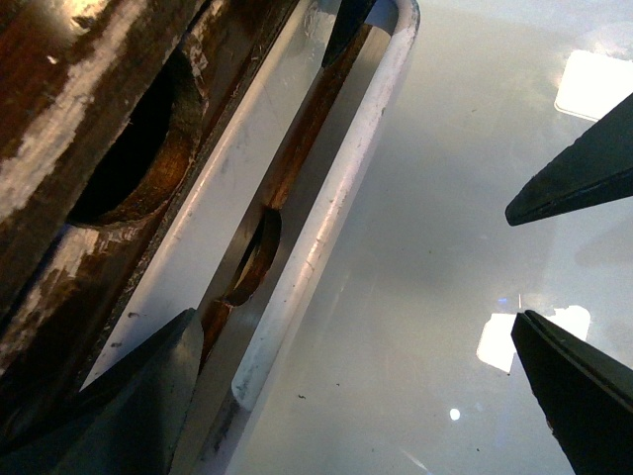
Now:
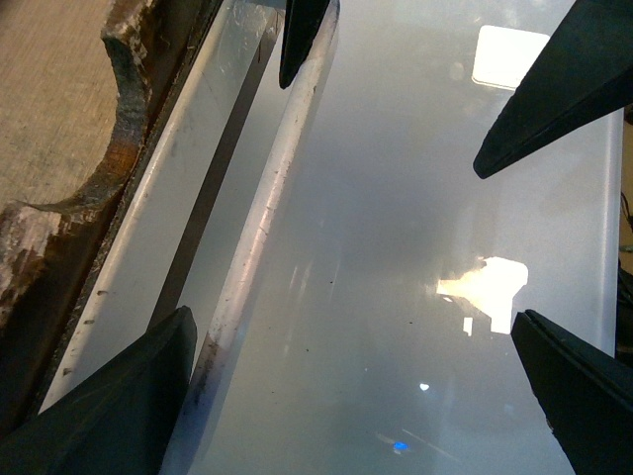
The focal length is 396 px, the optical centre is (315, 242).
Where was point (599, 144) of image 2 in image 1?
out of view
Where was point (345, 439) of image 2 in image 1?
out of view
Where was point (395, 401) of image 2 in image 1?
out of view
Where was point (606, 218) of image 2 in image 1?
out of view
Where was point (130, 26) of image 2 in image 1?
moved
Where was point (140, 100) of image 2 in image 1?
moved
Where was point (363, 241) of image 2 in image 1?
hidden
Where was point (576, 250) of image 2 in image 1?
out of view
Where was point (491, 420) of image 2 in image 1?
out of view
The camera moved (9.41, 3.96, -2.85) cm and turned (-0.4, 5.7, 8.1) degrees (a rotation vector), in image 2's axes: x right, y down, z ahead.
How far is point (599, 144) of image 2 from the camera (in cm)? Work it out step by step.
Same point in image 1: out of view, so can't triangulate
Estimated depth ≈ 29.4 cm
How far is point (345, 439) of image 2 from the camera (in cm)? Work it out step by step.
Same point in image 1: out of view, so can't triangulate
Estimated depth ≈ 24.9 cm
